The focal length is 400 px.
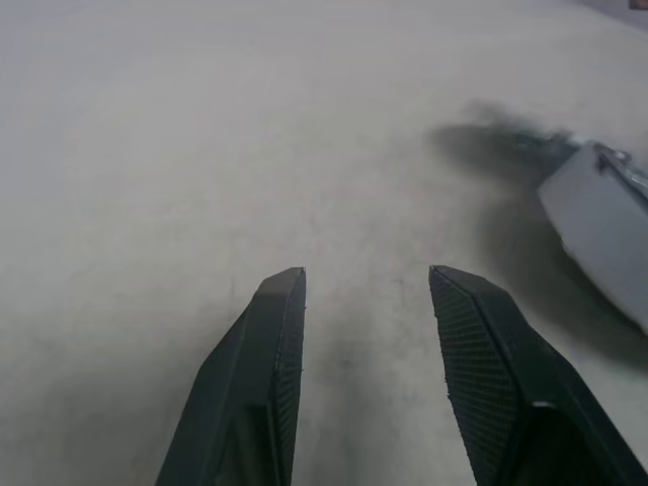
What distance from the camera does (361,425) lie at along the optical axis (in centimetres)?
10.8

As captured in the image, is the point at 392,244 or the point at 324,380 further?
the point at 392,244

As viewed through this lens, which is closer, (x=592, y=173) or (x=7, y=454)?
(x=7, y=454)

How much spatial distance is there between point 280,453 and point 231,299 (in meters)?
0.075

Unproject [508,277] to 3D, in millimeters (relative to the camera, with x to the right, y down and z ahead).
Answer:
(72, 14, 154)

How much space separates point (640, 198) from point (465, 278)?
75mm

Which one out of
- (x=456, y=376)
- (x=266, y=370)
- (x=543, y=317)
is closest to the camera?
(x=266, y=370)

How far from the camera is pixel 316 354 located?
0.122 m

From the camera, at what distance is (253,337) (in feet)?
0.230

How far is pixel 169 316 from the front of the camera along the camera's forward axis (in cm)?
12.8

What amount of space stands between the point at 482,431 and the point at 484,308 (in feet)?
0.073

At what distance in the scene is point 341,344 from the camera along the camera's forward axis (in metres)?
0.126

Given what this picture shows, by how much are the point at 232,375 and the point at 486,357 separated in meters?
0.043

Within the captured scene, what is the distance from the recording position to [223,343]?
7.1 centimetres

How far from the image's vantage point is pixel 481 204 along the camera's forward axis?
0.184 meters

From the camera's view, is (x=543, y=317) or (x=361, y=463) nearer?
(x=361, y=463)

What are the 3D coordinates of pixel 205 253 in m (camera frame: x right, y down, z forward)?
(-0.044, 0.004, 0.148)

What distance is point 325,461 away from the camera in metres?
0.100

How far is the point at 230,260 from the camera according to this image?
0.146 m

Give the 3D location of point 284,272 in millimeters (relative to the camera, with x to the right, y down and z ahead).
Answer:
(-11, 8, 107)

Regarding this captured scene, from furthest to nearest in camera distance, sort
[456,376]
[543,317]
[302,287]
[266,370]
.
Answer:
[543,317]
[302,287]
[456,376]
[266,370]

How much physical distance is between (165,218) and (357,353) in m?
0.092

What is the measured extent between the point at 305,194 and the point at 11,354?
0.384ft
